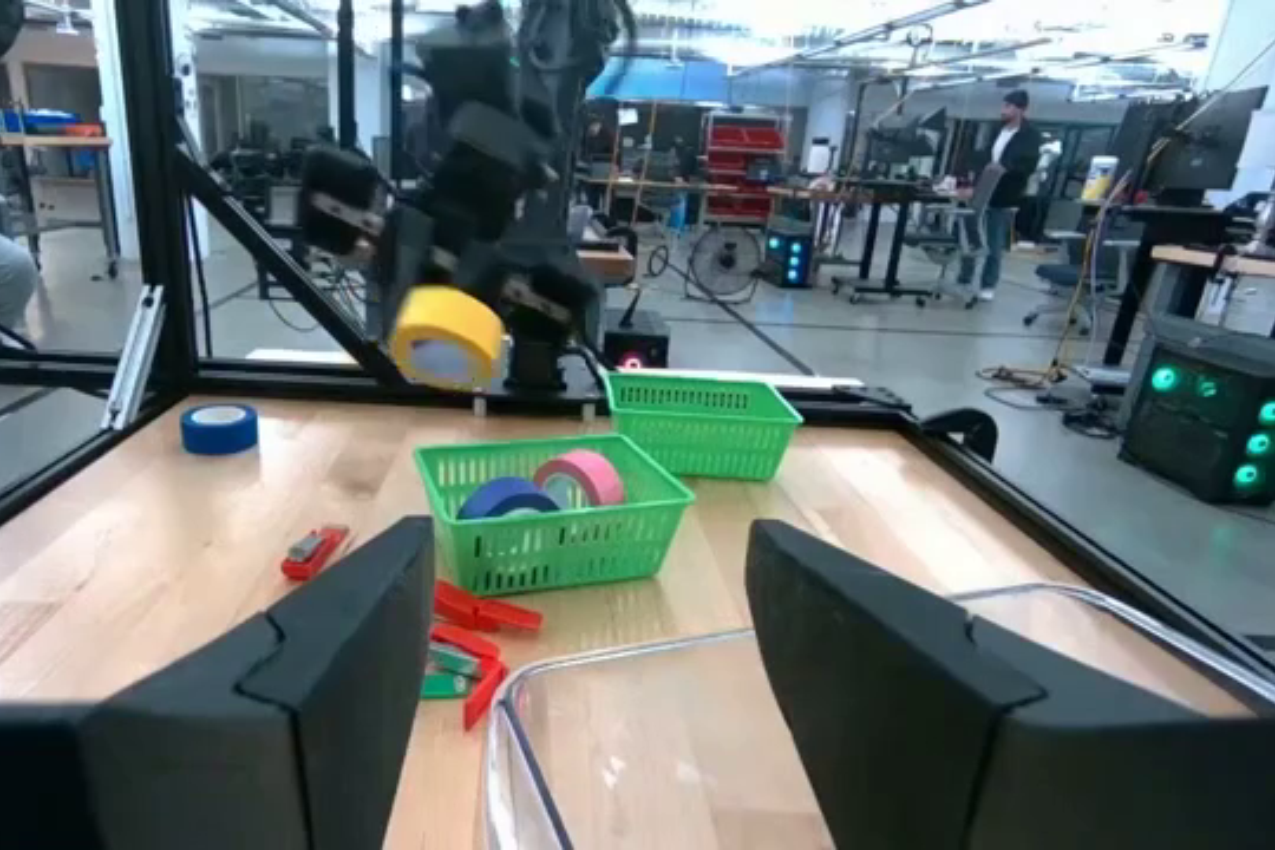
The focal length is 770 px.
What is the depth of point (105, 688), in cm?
35.4
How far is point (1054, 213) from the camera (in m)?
4.572
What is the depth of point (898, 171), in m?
4.507
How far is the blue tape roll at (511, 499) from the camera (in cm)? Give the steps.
True size ≈ 4.4 cm
Opposite edges: (466, 500), (544, 492)
Apparent size = sqrt((544 - 466)^2 + (500 - 492)^2) = 78 px
Depth = focal length * true size / apparent size = 770 * 4.4 / 78 = 43.4 cm
